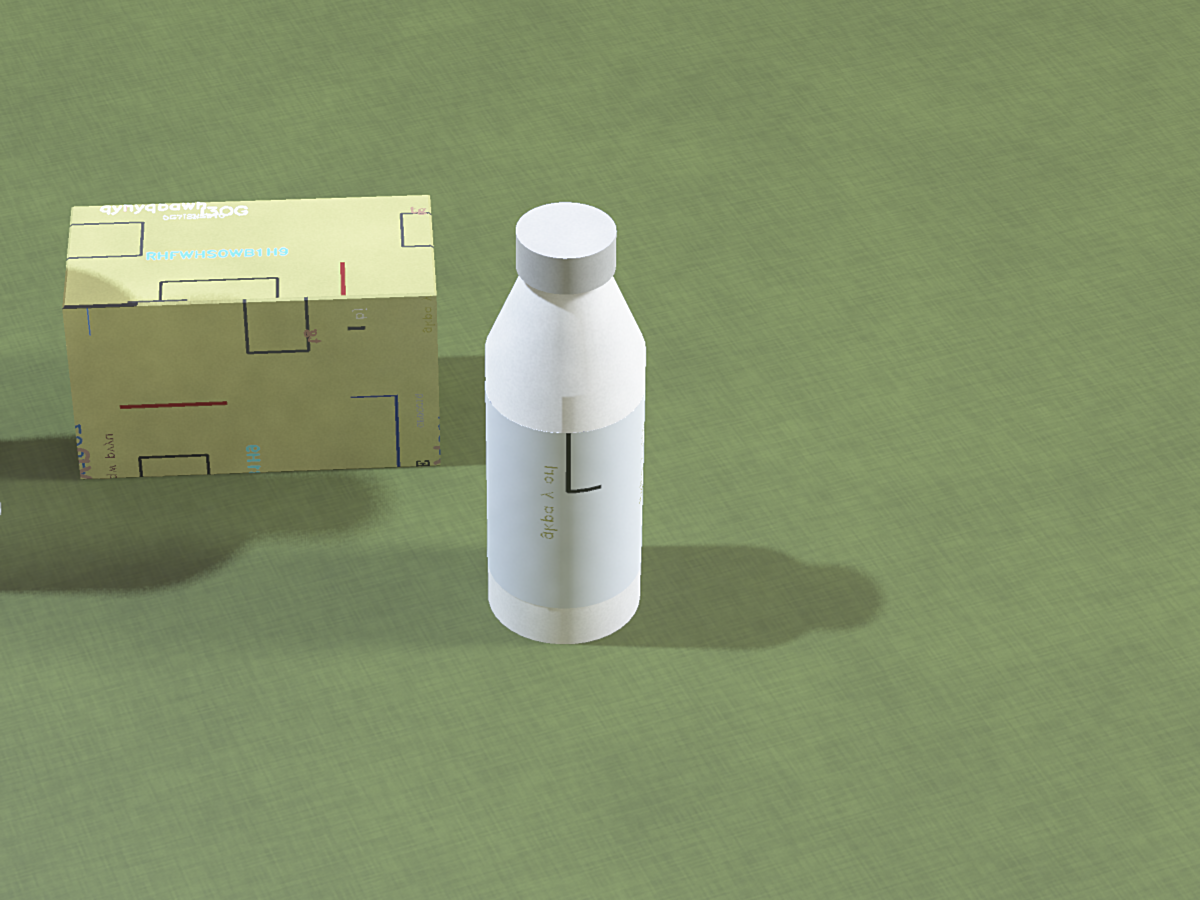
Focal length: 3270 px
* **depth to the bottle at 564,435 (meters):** 0.991
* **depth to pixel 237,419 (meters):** 1.096
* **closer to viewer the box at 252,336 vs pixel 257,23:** box at 252,336
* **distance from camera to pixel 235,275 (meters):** 1.078
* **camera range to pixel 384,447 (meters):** 1.108
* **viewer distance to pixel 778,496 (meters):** 1.104
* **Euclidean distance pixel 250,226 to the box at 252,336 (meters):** 0.046
